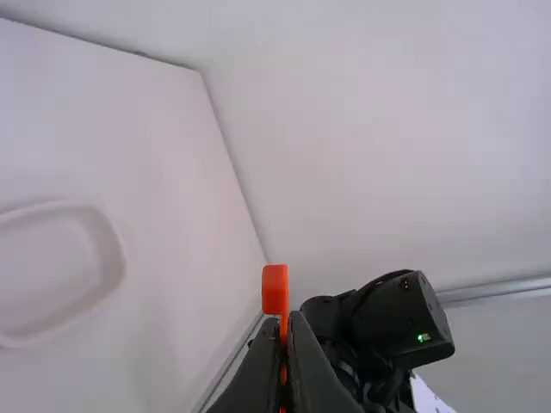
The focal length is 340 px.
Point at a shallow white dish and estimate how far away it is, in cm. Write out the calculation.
Location: (62, 257)
Edge pixels: (62, 200), (62, 332)
Size in pixels = 332 − 200 = 132 px
Real size ≈ 16.5 cm
Depth = focal length × real size ÷ size in pixels = 340 × 16.5 ÷ 132 = 42.5 cm
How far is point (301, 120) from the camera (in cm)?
88.6
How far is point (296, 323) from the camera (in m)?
0.083
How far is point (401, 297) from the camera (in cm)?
24.6
